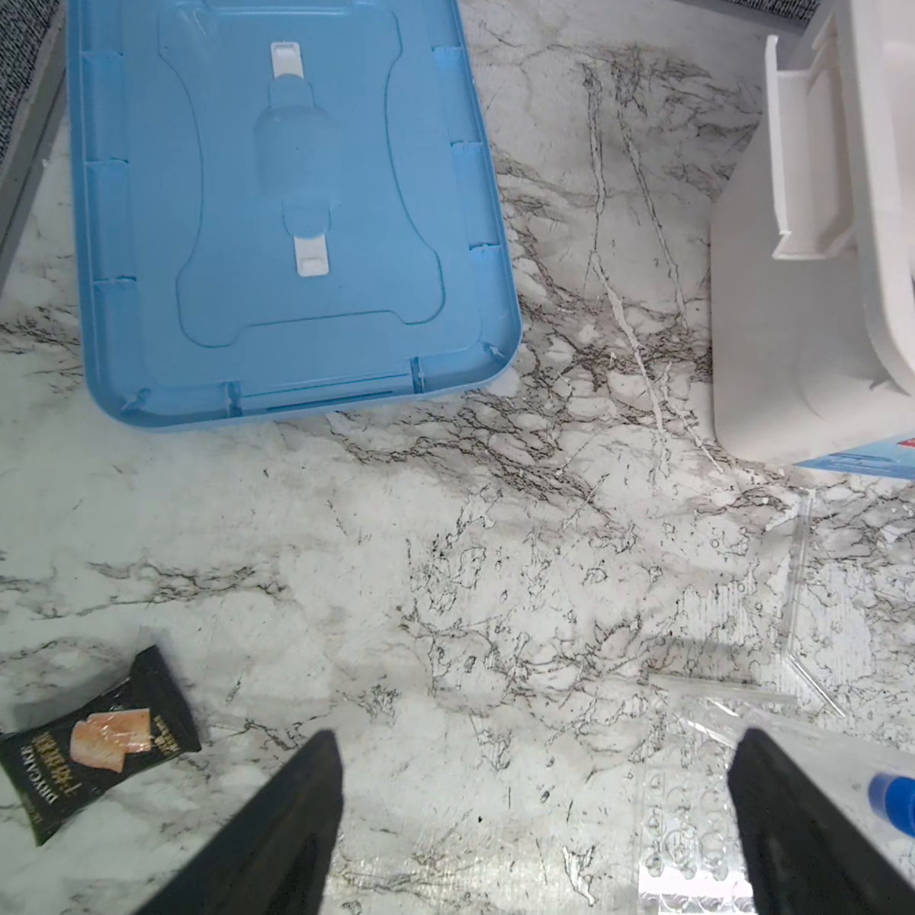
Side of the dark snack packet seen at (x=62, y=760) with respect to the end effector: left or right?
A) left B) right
A) left

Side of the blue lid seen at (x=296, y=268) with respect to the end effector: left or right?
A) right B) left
B) left

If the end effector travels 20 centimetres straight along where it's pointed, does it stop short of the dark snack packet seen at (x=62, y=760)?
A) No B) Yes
A) No

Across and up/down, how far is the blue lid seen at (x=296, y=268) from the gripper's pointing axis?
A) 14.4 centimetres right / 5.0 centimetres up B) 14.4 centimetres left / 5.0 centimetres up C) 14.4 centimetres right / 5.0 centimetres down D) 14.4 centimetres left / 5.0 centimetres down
B) 14.4 centimetres left / 5.0 centimetres up

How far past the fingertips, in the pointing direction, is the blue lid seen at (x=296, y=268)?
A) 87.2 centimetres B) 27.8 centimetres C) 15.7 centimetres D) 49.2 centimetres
B) 27.8 centimetres

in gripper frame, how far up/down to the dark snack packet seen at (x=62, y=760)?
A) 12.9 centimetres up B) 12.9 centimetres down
B) 12.9 centimetres down

